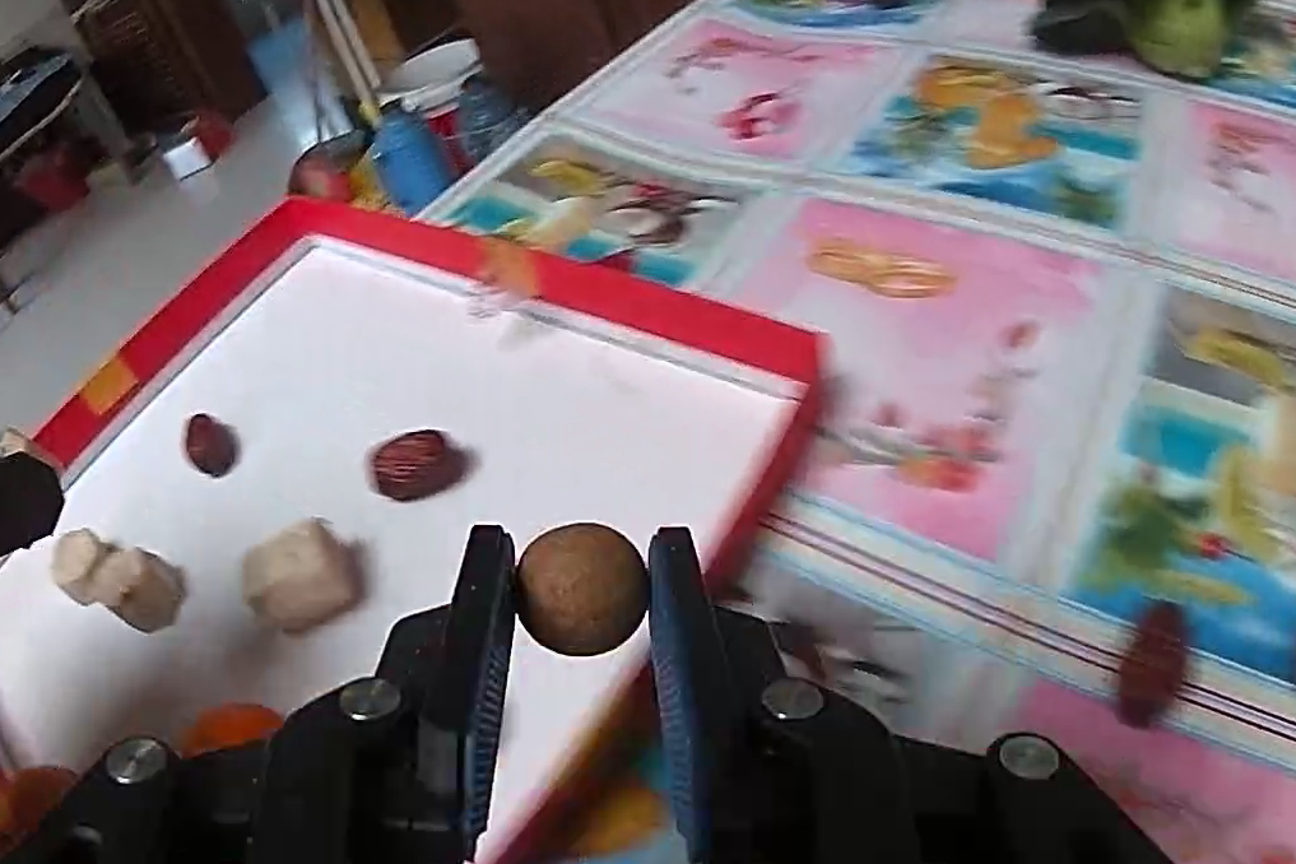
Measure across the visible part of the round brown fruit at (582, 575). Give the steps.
True size ≈ 2.0 cm
Edges: (580, 522), (585, 656)
Size in the image = √((585 - 580)² + (656 - 522)²) = 134 px
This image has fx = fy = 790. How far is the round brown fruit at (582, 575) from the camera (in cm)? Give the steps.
Depth = focal length · true size / size in the image = 790 · 2.0 / 134 = 11.8 cm
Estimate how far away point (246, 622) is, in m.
0.21
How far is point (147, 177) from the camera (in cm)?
319.5
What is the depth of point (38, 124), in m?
2.82
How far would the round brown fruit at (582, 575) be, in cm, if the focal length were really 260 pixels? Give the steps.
Depth = focal length · true size / size in the image = 260 · 2.0 / 134 = 3.9 cm
